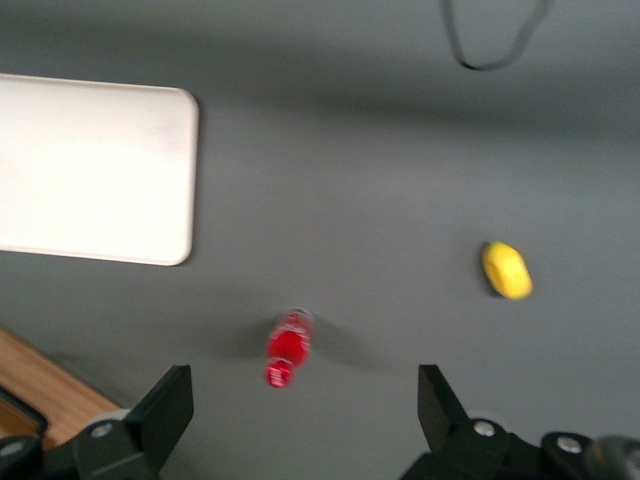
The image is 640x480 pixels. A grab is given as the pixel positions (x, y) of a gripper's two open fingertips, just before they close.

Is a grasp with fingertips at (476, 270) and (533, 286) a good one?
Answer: Yes

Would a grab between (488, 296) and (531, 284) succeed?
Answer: Yes

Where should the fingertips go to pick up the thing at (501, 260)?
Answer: [[487, 289], [522, 253]]

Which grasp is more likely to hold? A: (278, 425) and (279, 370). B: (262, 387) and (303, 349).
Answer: B

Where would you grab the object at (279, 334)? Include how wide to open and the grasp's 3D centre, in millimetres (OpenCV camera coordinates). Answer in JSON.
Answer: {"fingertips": [[259, 356], [304, 370]], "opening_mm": 56, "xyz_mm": [-50, 146, 456]}

